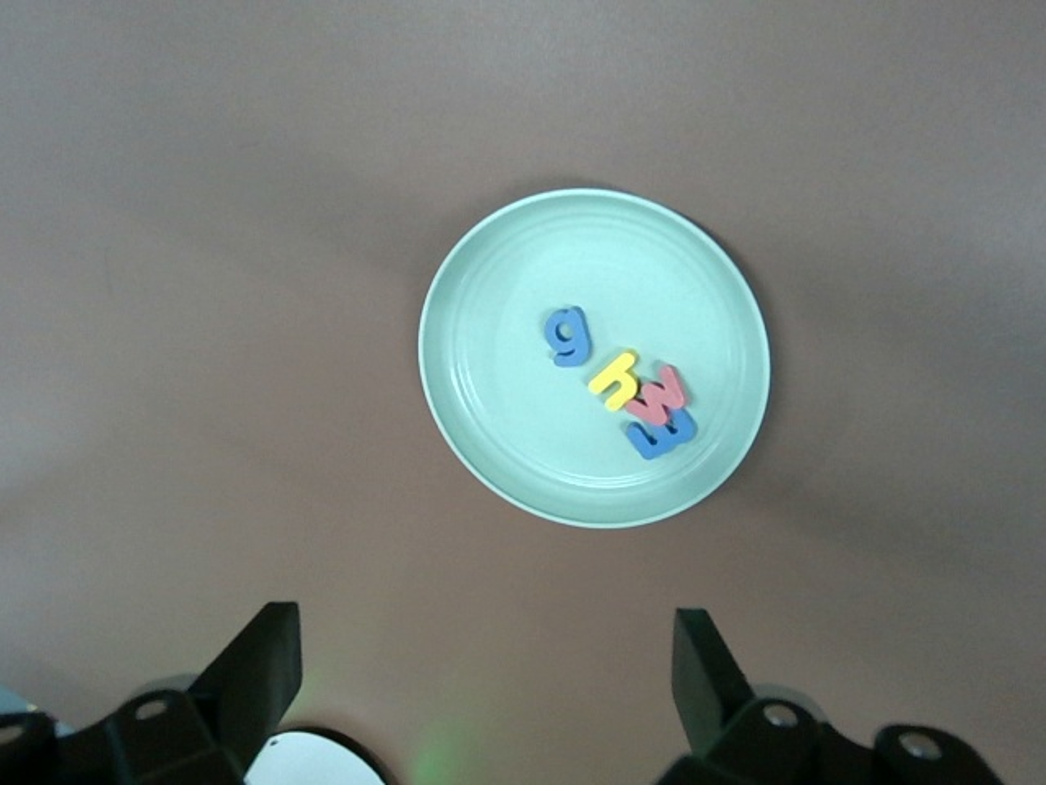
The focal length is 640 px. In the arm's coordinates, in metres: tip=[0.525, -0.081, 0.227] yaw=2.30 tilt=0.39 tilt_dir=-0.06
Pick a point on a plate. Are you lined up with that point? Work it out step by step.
Plate: pixel (659, 293)
Spot straight below the gripper: (618, 373)
Gap right in the picture ≈ 0.021 m
Gap up in the picture ≈ 0.046 m
Picture right, in the arm's axes = (cos(yaw), sin(yaw)) = (cos(2.30), sin(2.30)) = (-0.666, 0.746)
Picture up, in the arm's axes = (-sin(yaw), cos(yaw)) = (-0.746, -0.666)
Move = gap right × picture right + gap up × picture up = 0.021 × (-0.666, 0.746) + 0.046 × (-0.746, -0.666) = (-0.048, -0.015) m
Goal = tip + move = (0.525, -0.081) + (-0.048, -0.015) = (0.477, -0.096) m
Length of the move = √((-0.048)² + (-0.015)²) = 0.050 m
Lined up (within 0.02 m)? 0.050 ≥ 0.02, so no
